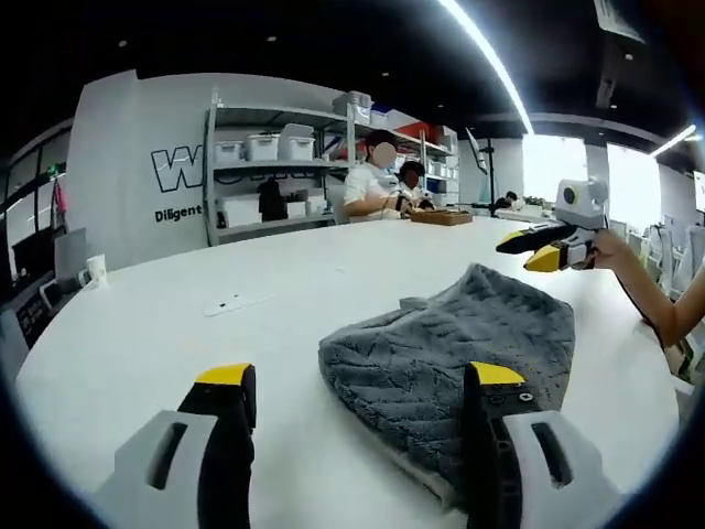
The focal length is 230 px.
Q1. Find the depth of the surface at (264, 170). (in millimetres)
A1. 2305 millimetres, roughly.

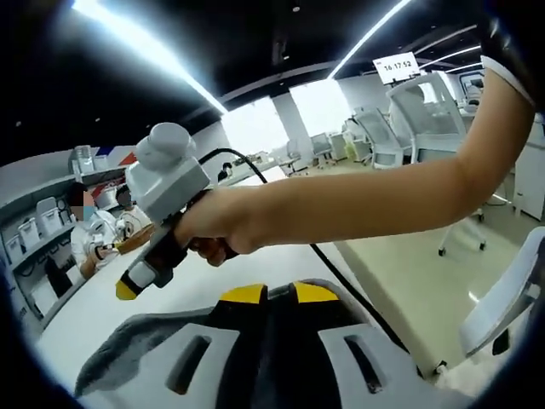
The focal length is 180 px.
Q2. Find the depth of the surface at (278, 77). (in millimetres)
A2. 4139 millimetres, roughly.

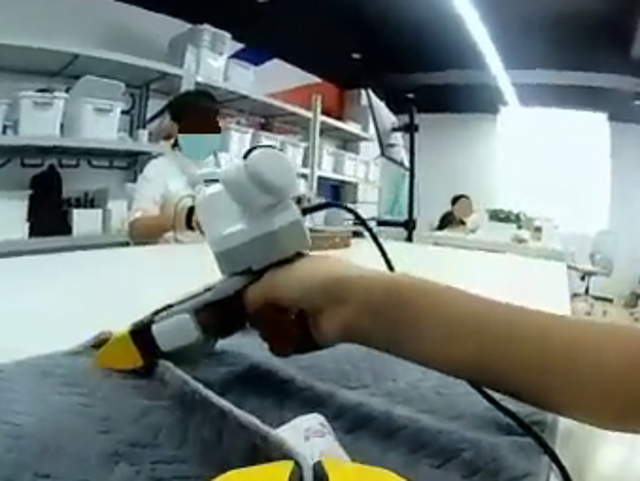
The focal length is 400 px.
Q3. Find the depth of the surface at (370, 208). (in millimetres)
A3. 4905 millimetres, roughly.

